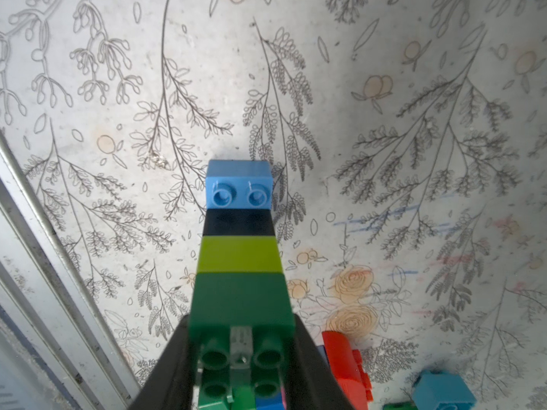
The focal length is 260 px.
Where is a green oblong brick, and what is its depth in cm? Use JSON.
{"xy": [229, 253], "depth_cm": 9.9}
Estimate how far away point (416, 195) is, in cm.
14.8
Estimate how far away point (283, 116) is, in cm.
12.7
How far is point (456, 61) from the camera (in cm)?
11.8
